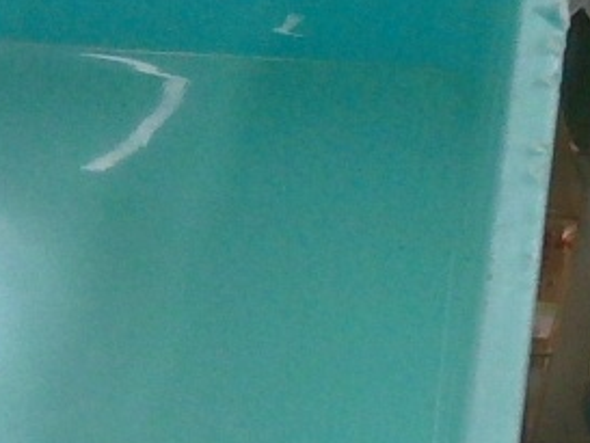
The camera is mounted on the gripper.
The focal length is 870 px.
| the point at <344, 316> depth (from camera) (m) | 0.167 |
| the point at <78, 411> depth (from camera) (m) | 0.168 |
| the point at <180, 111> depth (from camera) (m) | 0.189 |
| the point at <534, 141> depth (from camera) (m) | 0.066 |
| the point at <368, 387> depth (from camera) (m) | 0.161 |
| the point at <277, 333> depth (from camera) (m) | 0.168 |
